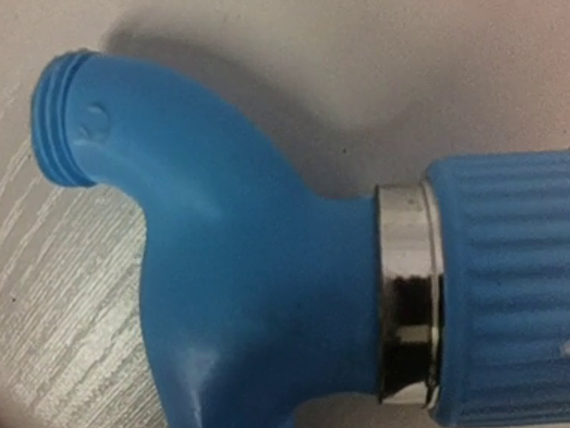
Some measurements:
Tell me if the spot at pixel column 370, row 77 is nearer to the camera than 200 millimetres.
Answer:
yes
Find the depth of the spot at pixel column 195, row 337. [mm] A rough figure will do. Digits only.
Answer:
66
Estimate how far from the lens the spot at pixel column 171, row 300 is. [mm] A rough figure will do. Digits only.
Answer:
67
